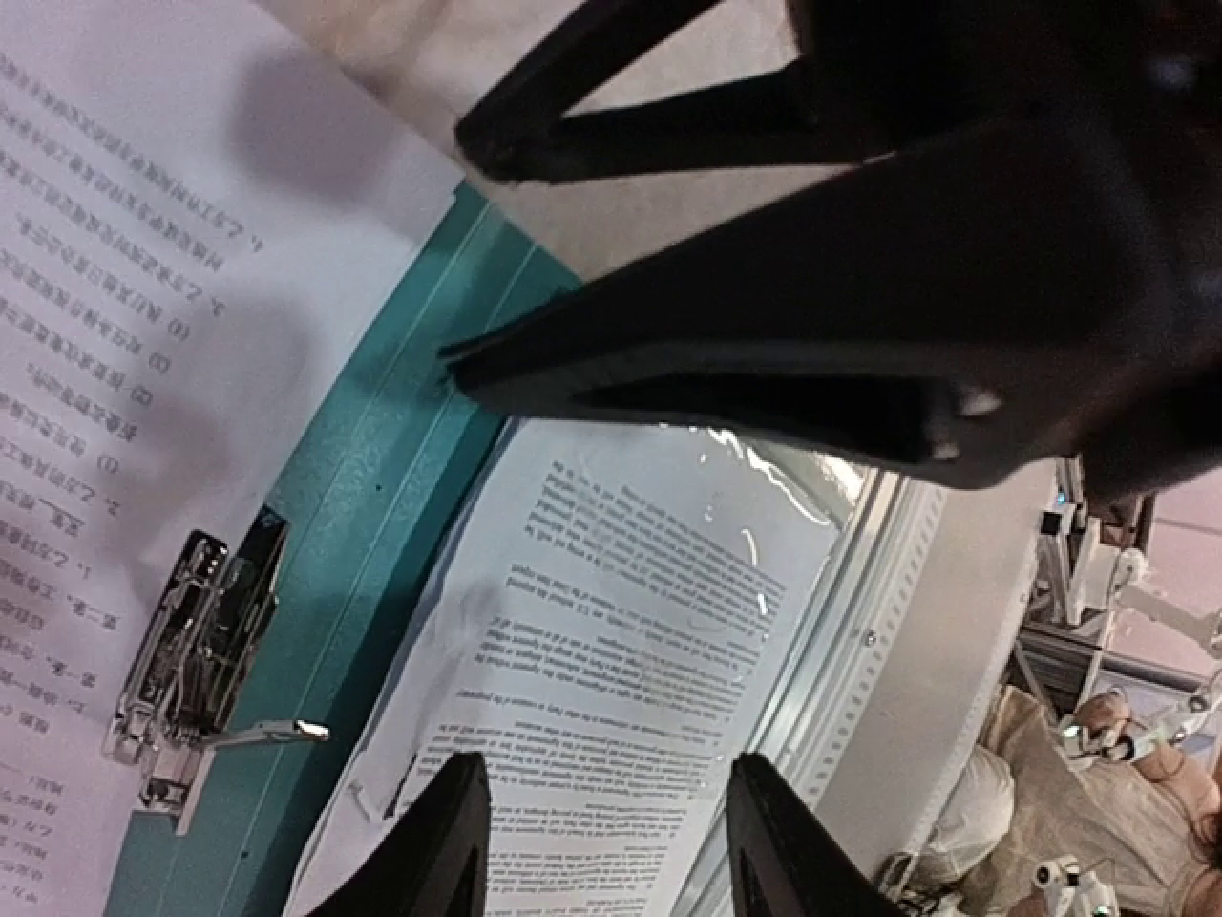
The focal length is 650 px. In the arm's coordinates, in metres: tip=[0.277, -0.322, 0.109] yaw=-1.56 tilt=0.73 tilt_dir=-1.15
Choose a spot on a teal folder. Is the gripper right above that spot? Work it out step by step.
Teal folder: pixel (388, 459)
Going straight down, the gripper lands at: (372, 587)
Gap right in the image ≈ 0.007 m
Gap up in the image ≈ 0.036 m
Image right, in the arm's axes = (cos(yaw), sin(yaw)) = (cos(-1.56), sin(-1.56)) = (0.011, -1.000)
Image up, in the arm's axes = (-sin(yaw), cos(yaw)) = (1.000, 0.011)
Move = gap right × image right + gap up × image up = 0.007 × (0.011, -1.000) + 0.036 × (1.000, 0.011) = (0.036, -0.007) m
Goal = tip + move = (0.277, -0.322) + (0.036, -0.007) = (0.313, -0.329) m
Length of the move = √(0.036² + (-0.007)²) = 0.037 m
Lined up (within 0.02 m)? 0.037 ≥ 0.02, so no
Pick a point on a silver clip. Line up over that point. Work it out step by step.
Silver clip: pixel (188, 673)
Going straight down, the gripper lands at: (372, 587)
Gap right in the image ≈ -0.057 m
Gap up in the image ≈ -0.012 m
Image right, in the arm's axes = (cos(yaw), sin(yaw)) = (cos(-1.56), sin(-1.56)) = (0.011, -1.000)
Image up, in the arm's axes = (-sin(yaw), cos(yaw)) = (1.000, 0.011)
Move = gap right × image right + gap up × image up = -0.057 × (0.011, -1.000) + (-0.012) × (1.000, 0.011) = (-0.013, 0.057) m
Goal = tip + move = (0.277, -0.322) + (-0.013, 0.057) = (0.264, -0.265) m
Length of the move = √((-0.013)² + 0.057²) = 0.058 m
Lined up already (within 0.02 m)? 0.058 ≥ 0.02, so no
